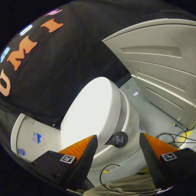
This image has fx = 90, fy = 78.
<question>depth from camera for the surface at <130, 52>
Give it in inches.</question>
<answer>The depth is 9.3 inches.</answer>
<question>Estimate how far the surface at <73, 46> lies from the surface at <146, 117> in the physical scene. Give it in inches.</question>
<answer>About 37.1 inches, straight-line.</answer>
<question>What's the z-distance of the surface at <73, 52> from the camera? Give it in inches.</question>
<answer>Roughly 29.3 inches from the viewpoint.</answer>
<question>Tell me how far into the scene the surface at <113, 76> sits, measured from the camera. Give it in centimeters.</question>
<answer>About 100.7 centimeters.</answer>
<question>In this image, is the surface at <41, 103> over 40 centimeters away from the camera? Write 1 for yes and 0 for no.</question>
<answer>1</answer>
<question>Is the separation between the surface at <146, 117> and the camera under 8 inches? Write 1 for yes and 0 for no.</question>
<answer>0</answer>
